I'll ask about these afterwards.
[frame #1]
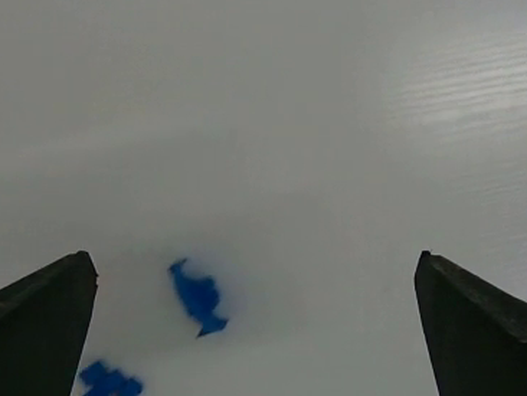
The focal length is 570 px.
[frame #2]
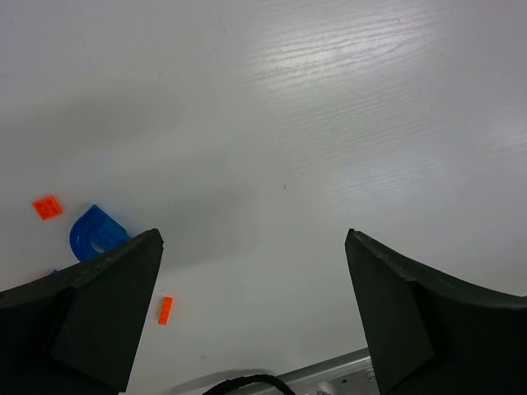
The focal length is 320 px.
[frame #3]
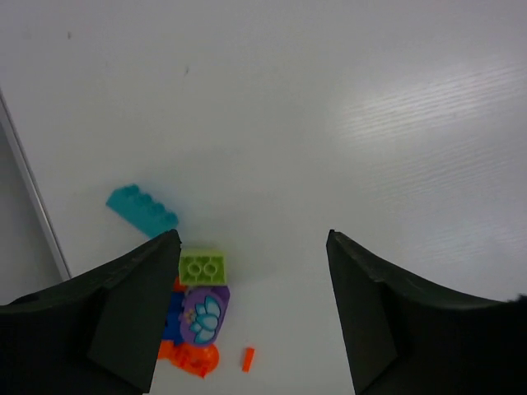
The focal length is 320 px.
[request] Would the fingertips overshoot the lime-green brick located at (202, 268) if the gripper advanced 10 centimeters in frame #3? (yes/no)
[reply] Yes
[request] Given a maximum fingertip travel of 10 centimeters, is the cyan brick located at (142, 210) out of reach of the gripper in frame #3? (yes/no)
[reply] Yes
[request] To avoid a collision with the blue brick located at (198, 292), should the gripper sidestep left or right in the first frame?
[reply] Right
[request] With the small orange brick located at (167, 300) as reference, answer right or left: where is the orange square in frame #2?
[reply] Left
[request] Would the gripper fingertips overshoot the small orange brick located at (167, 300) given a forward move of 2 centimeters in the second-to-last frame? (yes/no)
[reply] No
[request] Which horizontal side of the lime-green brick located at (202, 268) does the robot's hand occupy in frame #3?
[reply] Right
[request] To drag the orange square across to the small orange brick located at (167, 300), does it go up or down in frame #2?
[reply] Down
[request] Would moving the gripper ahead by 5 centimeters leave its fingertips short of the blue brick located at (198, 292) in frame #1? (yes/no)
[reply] Yes
